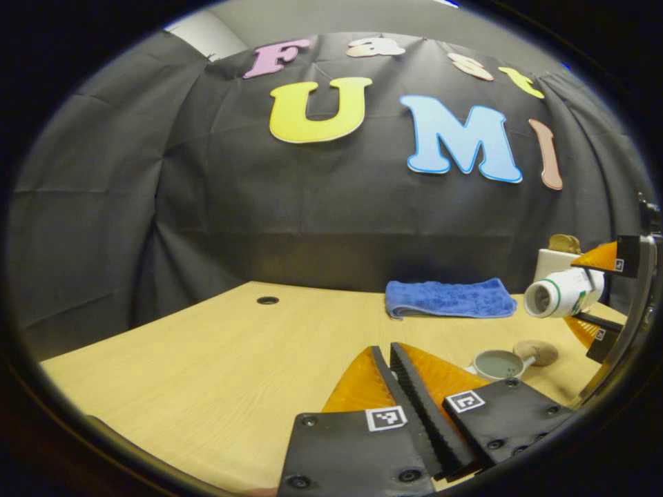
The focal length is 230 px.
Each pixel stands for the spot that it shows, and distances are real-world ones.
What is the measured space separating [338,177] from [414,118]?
34.7cm

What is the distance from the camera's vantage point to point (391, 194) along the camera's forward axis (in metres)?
0.59

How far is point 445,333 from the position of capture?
36.2cm

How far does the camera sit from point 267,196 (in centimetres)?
64.1

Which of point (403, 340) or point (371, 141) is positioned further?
point (371, 141)

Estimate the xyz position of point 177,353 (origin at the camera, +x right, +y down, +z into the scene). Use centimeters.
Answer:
(-24.2, 18.6, 24.4)

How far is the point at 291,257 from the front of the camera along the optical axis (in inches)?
26.65

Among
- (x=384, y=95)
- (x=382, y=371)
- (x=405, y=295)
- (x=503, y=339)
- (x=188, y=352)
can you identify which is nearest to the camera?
(x=382, y=371)

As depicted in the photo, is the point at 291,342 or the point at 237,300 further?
the point at 237,300

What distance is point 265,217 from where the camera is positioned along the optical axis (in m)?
0.65

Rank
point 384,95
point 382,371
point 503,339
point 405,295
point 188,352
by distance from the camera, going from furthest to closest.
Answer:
point 384,95 > point 405,295 > point 503,339 > point 188,352 > point 382,371

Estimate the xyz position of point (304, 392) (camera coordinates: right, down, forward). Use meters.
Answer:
(-0.033, 0.197, 0.210)

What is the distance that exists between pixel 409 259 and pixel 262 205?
1.578 feet

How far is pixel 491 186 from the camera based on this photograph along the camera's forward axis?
1.691 feet

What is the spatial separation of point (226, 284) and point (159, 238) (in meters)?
0.36

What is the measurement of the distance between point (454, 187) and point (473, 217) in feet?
0.38

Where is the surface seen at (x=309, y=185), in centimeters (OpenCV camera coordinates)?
(-6.7, -21.3, 62.4)

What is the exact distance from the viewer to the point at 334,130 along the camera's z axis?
1.914 ft

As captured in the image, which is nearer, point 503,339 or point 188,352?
point 188,352

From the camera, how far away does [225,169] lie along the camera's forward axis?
2.093 feet

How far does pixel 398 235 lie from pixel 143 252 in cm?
92.2

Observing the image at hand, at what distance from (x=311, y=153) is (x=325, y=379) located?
644 millimetres

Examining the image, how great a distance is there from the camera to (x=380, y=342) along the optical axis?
0.35 meters
